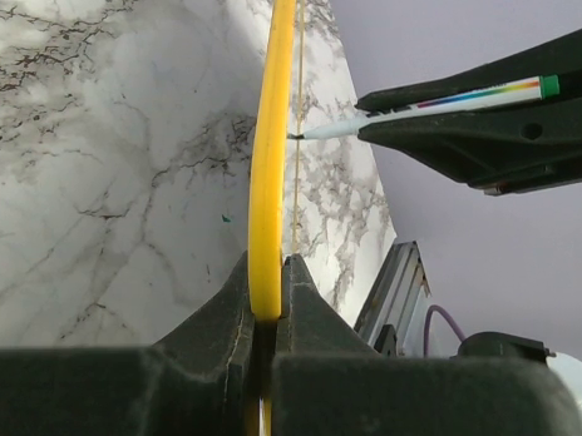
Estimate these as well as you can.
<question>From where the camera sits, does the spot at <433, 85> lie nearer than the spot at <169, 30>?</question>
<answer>Yes.</answer>
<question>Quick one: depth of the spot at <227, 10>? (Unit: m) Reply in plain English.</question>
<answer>Approximately 0.351 m.</answer>
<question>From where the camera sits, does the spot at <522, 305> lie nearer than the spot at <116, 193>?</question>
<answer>No.</answer>
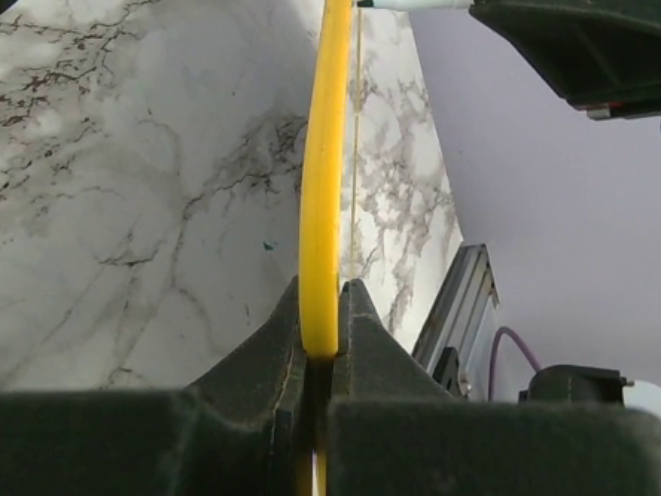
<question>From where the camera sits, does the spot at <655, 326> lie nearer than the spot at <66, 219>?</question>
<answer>No.</answer>
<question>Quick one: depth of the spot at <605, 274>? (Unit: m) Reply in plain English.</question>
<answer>Approximately 0.689 m.</answer>
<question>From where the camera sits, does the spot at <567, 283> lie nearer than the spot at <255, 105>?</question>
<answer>No.</answer>
